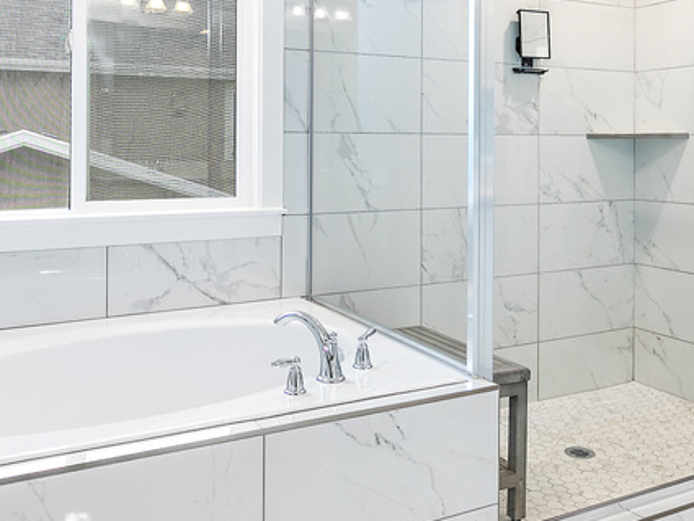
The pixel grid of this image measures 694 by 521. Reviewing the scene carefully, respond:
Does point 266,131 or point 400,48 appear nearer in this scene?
point 400,48

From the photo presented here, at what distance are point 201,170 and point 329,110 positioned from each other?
0.50 m

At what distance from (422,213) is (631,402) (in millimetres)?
1200

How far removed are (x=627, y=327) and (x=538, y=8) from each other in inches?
46.4

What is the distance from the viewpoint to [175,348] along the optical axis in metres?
2.35

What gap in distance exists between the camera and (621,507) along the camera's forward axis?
222cm

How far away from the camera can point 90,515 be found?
146 cm

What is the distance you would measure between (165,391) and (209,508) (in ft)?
2.75

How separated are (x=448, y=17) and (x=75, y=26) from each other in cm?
122

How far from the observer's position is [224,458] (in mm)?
1572

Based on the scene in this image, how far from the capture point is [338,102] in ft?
8.21

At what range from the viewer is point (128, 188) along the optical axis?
251 cm

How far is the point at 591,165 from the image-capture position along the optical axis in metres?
2.68

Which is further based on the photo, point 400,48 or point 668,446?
point 668,446

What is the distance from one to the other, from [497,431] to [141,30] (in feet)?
5.56

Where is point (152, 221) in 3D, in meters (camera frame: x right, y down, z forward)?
(-0.63, -0.14, 2.45)

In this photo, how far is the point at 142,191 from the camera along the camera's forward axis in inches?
99.7

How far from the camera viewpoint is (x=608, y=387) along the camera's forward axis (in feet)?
9.20

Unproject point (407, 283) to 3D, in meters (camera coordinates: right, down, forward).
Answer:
(0.18, 0.06, 2.26)

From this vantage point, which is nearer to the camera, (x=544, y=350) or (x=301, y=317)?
(x=301, y=317)

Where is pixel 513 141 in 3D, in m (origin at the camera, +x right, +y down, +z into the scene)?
(0.52, -0.38, 2.29)
